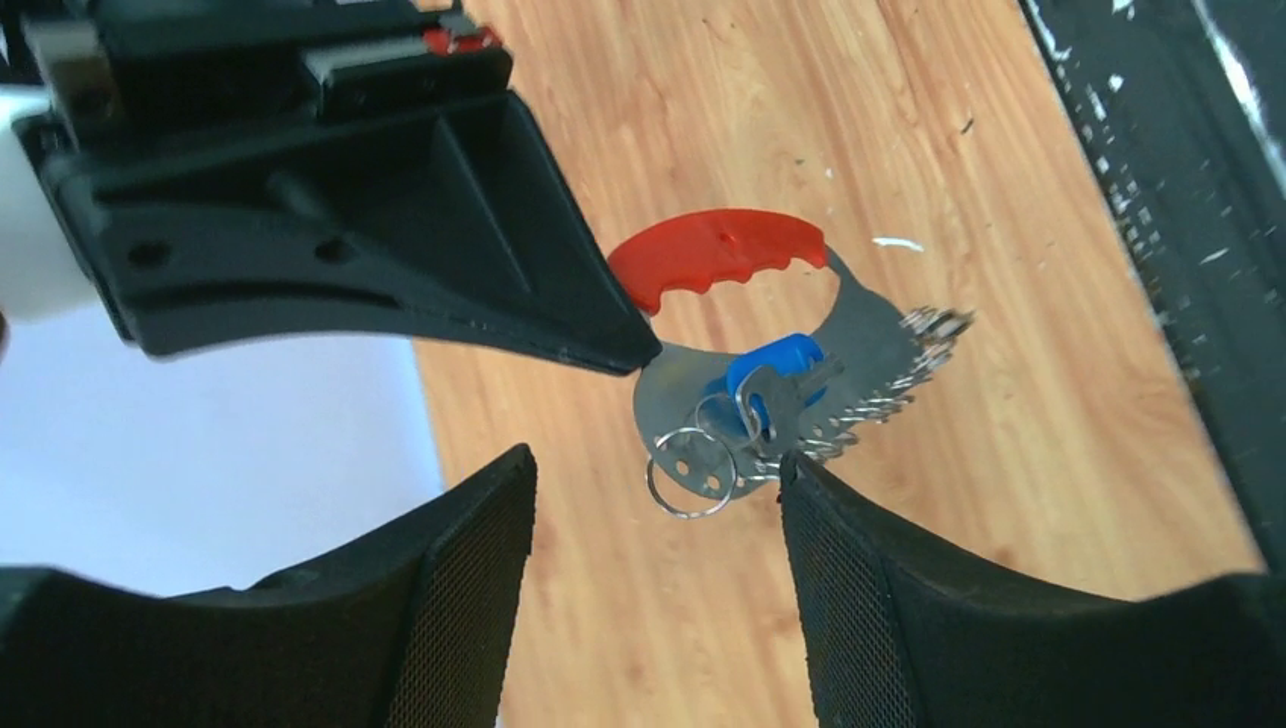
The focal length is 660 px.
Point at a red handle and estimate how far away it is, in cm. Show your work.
Location: (712, 246)
Endpoints: (705, 212), (724, 279)
Apparent size = √((724 − 705)² + (279 − 212)²) = 70 px
Actual size ≈ 2.3 cm
Depth = focal length × actual size / apparent size = 660 × 2.3 / 70 = 21.7 cm
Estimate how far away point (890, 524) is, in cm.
9.5
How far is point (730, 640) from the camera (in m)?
0.530
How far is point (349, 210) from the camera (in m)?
0.149
